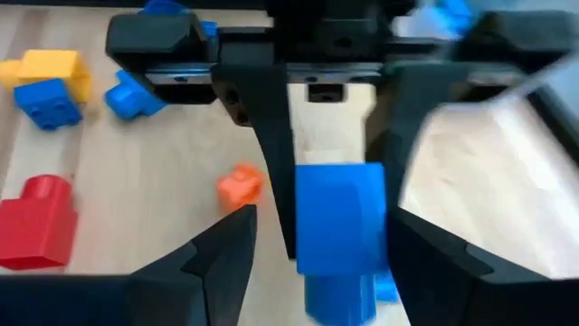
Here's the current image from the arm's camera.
Input: If the image is covered over from the bottom upward, is the blue brick at 340,191 hidden before the yellow block at 45,64?
Output: Yes
Input: If the yellow block at 45,64 and the blue brick at 340,191 traded places, would the yellow block at 45,64 then be on the right or left of the blue brick at 340,191 in the photo?
Output: Right
Input: Dragging the yellow block at 45,64 to the left in the image: away from the centre or toward the centre?
Output: Away from the centre
Input: If someone wrongly assumed the blue brick at 340,191 and the yellow block at 45,64 were equally far from the camera, would they underestimate or overestimate how big the yellow block at 45,64 is compared with the blue brick at 340,191?
Output: Underestimate
Input: At a constant speed, which of the yellow block at 45,64 or the blue brick at 340,191 would the camera reach later if heading straight for it?
Output: The yellow block
